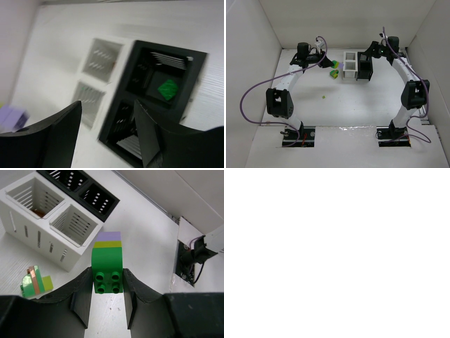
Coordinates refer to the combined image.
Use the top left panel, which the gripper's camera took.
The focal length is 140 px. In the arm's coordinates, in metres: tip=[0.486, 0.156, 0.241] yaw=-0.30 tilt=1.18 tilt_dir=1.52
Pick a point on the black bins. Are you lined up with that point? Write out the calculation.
Black bins: pixel (130, 78)
Spot straight below the gripper: (158, 110)
Error right in the picture ≈ -0.007 m
Error up in the picture ≈ 0.046 m
Picture right, in the arm's axes = (cos(yaw), sin(yaw)) = (cos(-0.30), sin(-0.30)) = (0.955, -0.296)
Picture up, in the arm's axes = (-sin(yaw), cos(yaw)) = (0.296, 0.955)
Move = error right × picture right + error up × picture up = -0.007 × (0.955, -0.296) + 0.046 × (0.296, 0.955) = (0.007, 0.046) m
Target = tip + move = (0.486, 0.156) + (0.007, 0.046) = (0.493, 0.202) m
Length of the move = √(0.007² + 0.046²) = 0.047 m
Lined up (within 0.02 m)? 0.047 ≥ 0.02, so no
